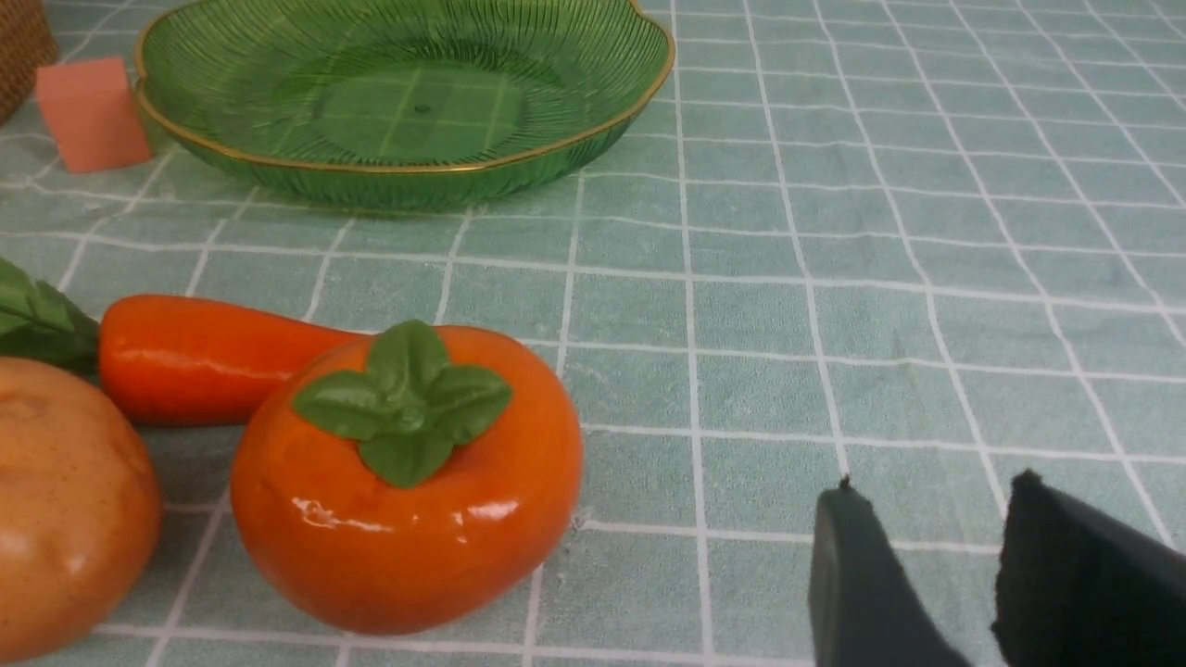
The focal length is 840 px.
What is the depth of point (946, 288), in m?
0.347
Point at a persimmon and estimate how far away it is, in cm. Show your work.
Location: (405, 469)
Endpoints: (252, 560), (567, 394)
Size in pixels = √((567 − 252)² + (560 − 394)²) = 356 px
Real size ≈ 8.8 cm
Depth = focal length × real size ÷ size in pixels = 840 × 8.8 ÷ 356 = 20.8 cm
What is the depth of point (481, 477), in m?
0.200
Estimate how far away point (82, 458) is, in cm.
20.4
